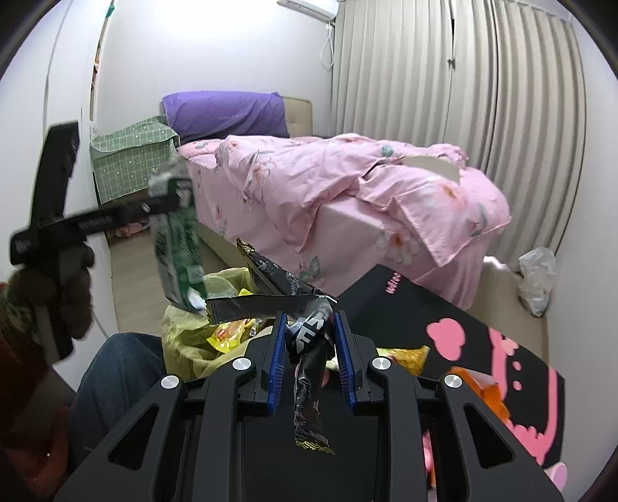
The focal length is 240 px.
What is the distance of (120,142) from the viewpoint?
3.280 feet

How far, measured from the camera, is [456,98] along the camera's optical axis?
4.708 feet

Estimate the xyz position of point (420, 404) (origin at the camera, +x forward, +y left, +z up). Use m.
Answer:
(0.062, -0.036, -0.048)

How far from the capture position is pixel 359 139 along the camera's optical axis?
694 mm

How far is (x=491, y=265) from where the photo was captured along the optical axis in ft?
5.282

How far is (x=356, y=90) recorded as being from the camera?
6.884 ft

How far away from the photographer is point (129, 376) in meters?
0.278

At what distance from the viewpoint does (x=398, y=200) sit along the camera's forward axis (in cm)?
45.5

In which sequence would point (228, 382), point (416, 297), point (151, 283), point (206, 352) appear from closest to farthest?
point (228, 382), point (206, 352), point (416, 297), point (151, 283)

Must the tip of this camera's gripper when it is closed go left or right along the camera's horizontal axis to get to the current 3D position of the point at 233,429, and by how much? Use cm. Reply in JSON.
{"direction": "left", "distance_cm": 2.1}

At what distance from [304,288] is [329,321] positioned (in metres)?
0.031

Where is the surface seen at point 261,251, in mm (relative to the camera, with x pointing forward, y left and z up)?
(888, 180, 31)

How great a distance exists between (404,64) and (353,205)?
219.9cm

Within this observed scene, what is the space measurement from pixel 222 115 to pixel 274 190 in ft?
5.021

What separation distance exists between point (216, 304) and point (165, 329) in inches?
9.31

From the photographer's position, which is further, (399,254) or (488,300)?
(488,300)

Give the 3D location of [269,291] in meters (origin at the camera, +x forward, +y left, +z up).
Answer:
(0.147, 0.025, -0.020)

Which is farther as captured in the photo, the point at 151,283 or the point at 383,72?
the point at 383,72

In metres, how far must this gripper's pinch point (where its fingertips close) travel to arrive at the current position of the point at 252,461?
0.168

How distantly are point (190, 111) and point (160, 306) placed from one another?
1.446m

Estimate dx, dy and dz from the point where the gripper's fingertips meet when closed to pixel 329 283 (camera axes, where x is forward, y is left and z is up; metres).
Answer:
(0.537, -0.056, -0.029)

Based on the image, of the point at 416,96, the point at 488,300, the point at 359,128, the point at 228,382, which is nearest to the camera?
the point at 228,382

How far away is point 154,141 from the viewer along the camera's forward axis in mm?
1153

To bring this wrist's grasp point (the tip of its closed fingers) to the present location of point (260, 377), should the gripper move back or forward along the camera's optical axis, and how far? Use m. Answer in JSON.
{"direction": "back", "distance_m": 0.056}

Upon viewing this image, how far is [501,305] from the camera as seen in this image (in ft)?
3.857

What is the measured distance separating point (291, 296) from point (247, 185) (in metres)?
0.585
